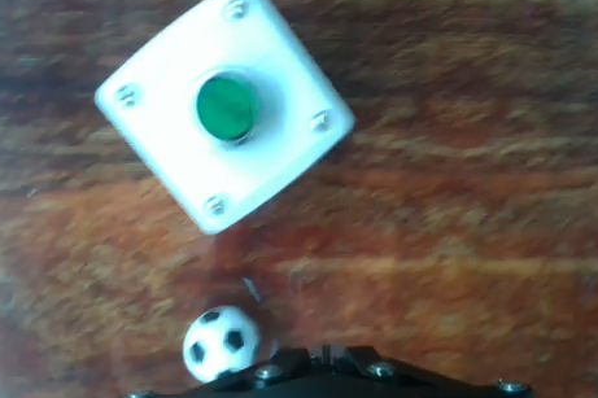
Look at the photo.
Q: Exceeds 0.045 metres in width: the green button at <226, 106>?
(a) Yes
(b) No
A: b
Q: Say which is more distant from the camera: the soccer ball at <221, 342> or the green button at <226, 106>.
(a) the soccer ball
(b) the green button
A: a
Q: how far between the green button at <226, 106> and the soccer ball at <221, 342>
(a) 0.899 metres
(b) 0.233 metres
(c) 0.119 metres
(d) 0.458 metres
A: c
